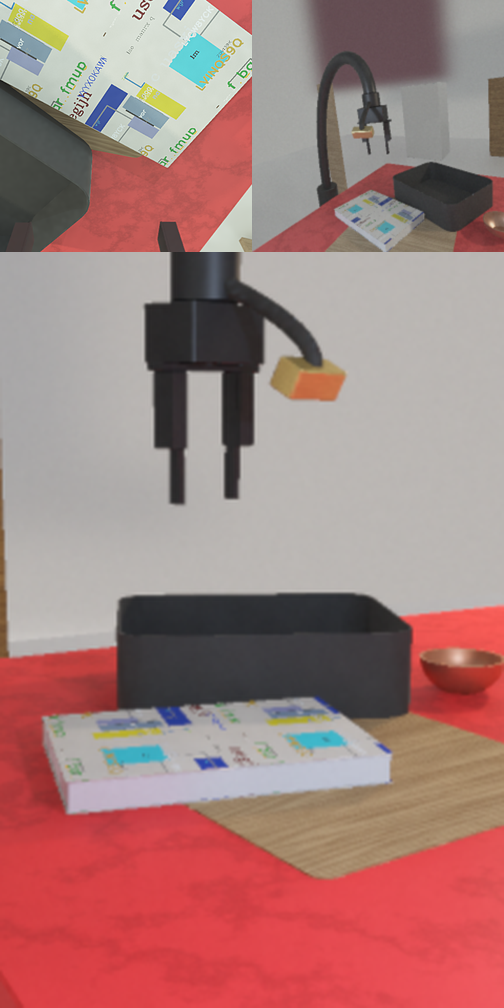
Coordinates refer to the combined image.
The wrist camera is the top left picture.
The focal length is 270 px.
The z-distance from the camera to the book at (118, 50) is 10.4 in.
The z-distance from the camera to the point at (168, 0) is 9.6 in.
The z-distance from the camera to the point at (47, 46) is 10.1 in.
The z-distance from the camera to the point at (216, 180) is 15.4 in.
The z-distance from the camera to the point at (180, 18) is 10.0 in.
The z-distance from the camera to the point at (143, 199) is 15.8 in.
